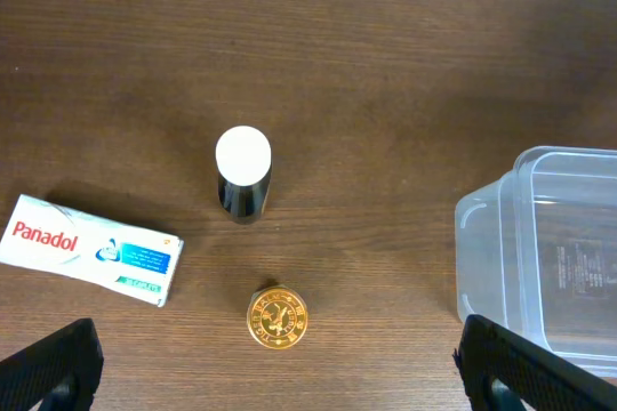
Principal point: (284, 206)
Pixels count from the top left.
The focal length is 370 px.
[request] Report x, y, z in inches for the gold round lid, relative to the camera, with axes x right, y down, z forward.
[reply] [-0.1, 2.7, 9.6]
